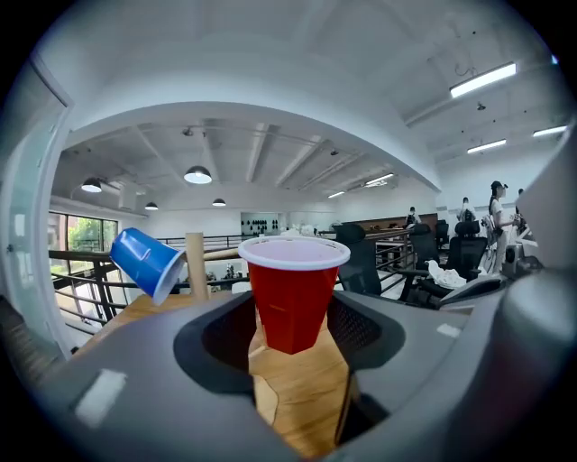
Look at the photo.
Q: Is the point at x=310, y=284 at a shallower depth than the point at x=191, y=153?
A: yes
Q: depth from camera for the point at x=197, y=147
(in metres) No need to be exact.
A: 2.9 m
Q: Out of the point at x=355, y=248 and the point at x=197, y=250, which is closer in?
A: the point at x=197, y=250
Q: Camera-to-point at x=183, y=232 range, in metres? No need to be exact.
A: 4.9 m
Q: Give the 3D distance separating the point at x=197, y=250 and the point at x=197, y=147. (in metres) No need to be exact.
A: 4.3 m
